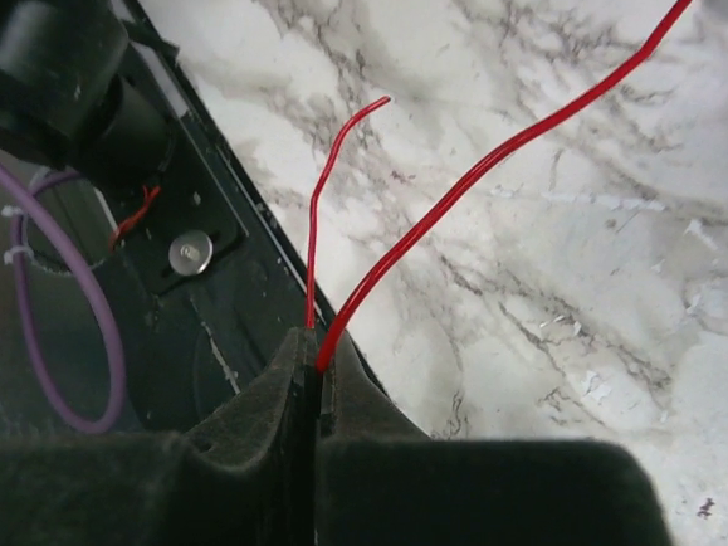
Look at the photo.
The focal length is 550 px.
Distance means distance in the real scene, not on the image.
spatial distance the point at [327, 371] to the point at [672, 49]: 299 millimeters
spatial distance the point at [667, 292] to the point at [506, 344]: 81 millimeters
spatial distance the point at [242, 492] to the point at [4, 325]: 395 millimeters
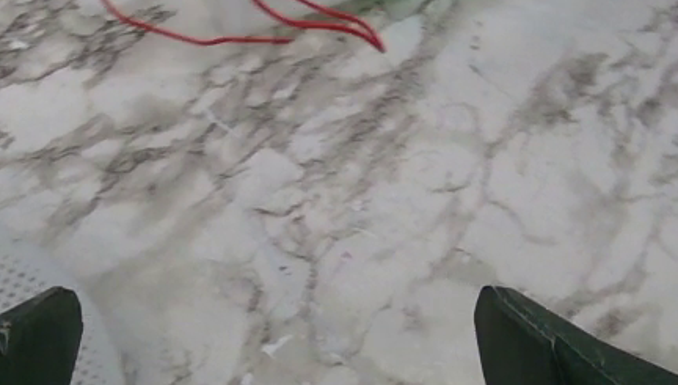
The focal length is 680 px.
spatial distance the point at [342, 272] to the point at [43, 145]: 182 millimeters
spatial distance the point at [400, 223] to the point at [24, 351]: 314 millimeters
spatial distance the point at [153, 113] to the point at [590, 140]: 294 millimeters
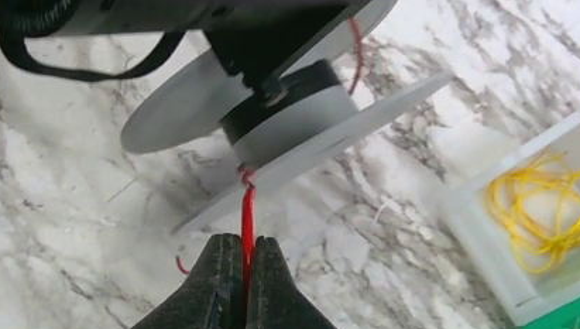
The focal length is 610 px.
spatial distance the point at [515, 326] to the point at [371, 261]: 139 millimeters
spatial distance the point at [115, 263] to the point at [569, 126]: 389 millimeters
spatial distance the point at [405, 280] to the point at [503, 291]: 78 millimeters
